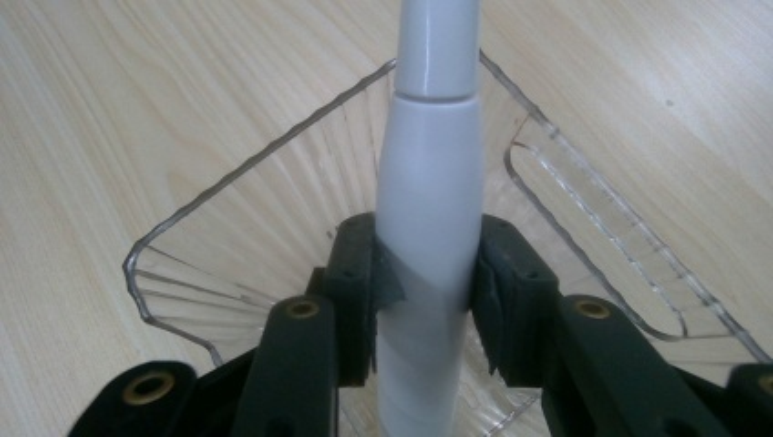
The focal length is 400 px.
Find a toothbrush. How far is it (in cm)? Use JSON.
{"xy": [431, 168], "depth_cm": 7.8}
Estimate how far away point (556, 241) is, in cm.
19.6
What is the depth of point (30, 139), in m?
0.211
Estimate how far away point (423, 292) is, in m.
0.089
